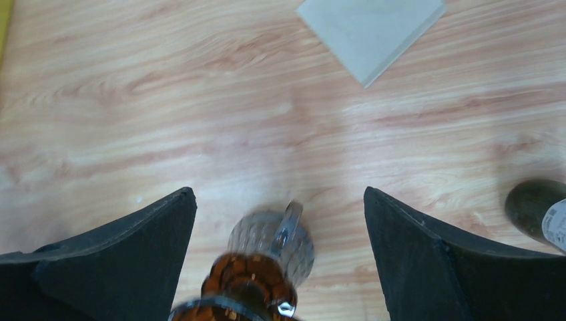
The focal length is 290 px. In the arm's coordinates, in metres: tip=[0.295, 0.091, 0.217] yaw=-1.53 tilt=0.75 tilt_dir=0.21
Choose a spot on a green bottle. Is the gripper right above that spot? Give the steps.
Green bottle: pixel (535, 202)
Going straight down, the gripper lands at: (303, 149)
Error right in the picture ≈ 0.234 m
Error up in the picture ≈ -0.046 m
Picture right, in the arm's axes = (cos(yaw), sin(yaw)) = (cos(-1.53), sin(-1.53)) = (0.041, -0.999)
Picture up, in the arm's axes = (-sin(yaw), cos(yaw)) = (0.999, 0.041)
Move = error right * picture right + error up * picture up = 0.234 * (0.041, -0.999) + (-0.046) * (0.999, 0.041) = (-0.036, -0.236) m
Goal = tip + move = (0.295, 0.091) + (-0.036, -0.236) = (0.259, -0.145) m
Distance to move = sqrt((-0.036)^2 + (-0.236)^2) = 0.239 m
Lined up (within 0.02 m)? 0.239 >= 0.02, so no
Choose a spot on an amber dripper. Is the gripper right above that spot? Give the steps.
Amber dripper: pixel (264, 267)
Going straight down, the gripper lands at: (303, 149)
Error right in the picture ≈ -0.025 m
Error up in the picture ≈ -0.093 m
Picture right, in the arm's axes = (cos(yaw), sin(yaw)) = (cos(-1.53), sin(-1.53)) = (0.041, -0.999)
Picture up, in the arm's axes = (-sin(yaw), cos(yaw)) = (0.999, 0.041)
Move = error right * picture right + error up * picture up = -0.025 * (0.041, -0.999) + (-0.093) * (0.999, 0.041) = (-0.094, 0.021) m
Goal = tip + move = (0.295, 0.091) + (-0.094, 0.021) = (0.201, 0.112) m
Distance to move = sqrt((-0.094)^2 + 0.021^2) = 0.096 m
Lined up (within 0.02 m)? 0.096 >= 0.02, so no
